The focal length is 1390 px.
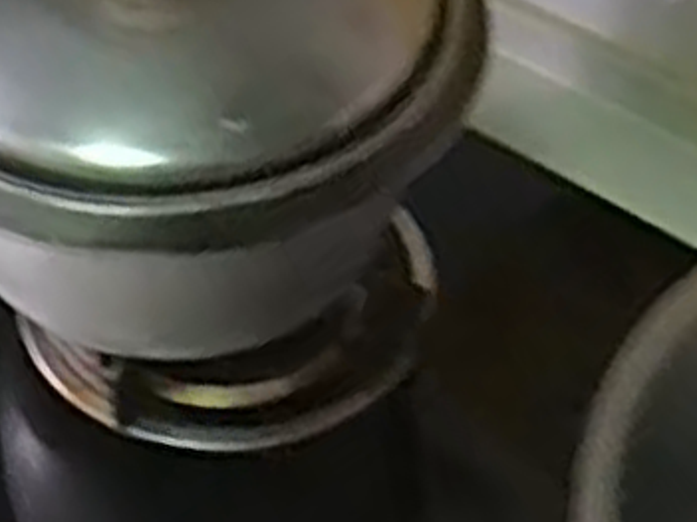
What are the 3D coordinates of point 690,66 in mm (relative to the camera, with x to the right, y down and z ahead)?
(196, -112, 827)

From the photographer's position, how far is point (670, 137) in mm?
850

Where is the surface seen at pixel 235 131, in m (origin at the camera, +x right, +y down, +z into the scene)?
(-0.045, -0.052, 0.557)

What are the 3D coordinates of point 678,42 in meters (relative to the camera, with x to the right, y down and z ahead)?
(0.189, -0.126, 0.826)

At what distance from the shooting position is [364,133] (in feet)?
1.859

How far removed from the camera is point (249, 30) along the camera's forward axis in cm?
56.5

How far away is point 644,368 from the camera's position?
20.98 inches

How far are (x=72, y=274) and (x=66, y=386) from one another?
14.7 centimetres

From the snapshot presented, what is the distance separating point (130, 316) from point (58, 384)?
0.365 feet

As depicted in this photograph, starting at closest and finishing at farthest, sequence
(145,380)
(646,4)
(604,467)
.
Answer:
(604,467) < (145,380) < (646,4)

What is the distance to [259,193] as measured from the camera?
54.2 cm

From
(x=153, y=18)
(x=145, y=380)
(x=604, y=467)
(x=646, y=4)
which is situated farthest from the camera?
(x=646, y=4)

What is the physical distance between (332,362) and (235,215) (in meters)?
0.211

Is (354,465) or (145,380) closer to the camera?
(145,380)

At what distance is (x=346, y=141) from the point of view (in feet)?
1.847

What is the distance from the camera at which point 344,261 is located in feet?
1.985

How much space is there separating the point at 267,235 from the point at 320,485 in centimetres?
35.4

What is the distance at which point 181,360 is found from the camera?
0.663 m

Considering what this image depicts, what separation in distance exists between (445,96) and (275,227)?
98 mm

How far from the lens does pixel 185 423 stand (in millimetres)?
695

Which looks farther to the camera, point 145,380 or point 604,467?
point 145,380

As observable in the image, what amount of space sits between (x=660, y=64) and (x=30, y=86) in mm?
400

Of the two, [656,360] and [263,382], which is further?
[263,382]
